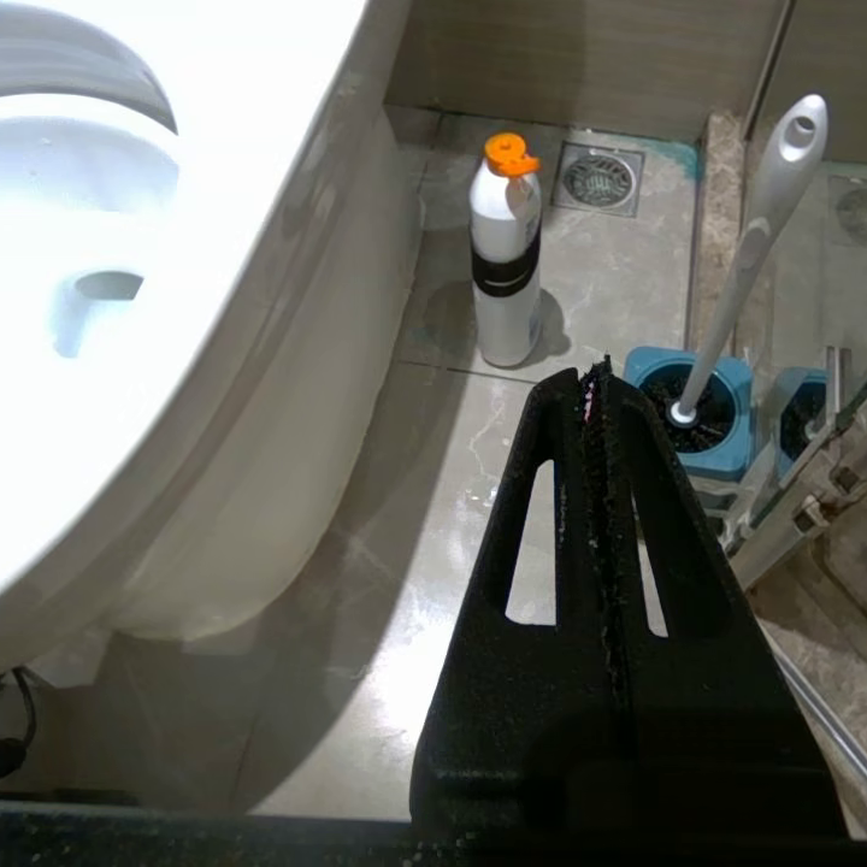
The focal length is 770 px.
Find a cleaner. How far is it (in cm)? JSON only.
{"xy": [505, 258], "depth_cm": 63.6}
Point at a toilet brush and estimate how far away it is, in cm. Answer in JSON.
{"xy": [758, 228], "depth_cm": 39.5}
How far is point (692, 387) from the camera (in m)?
0.548
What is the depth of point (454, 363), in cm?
80.3
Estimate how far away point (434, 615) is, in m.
0.696
